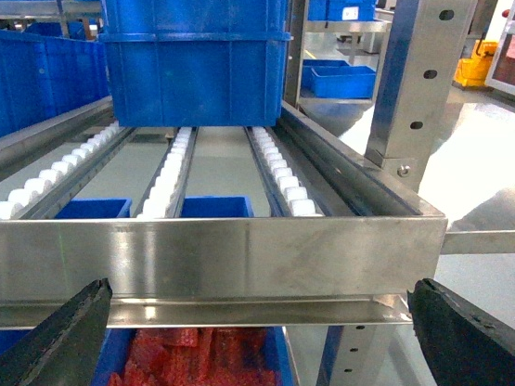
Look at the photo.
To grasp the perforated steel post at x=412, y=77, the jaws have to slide right.
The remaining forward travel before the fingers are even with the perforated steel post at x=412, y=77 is 11.0 inches.
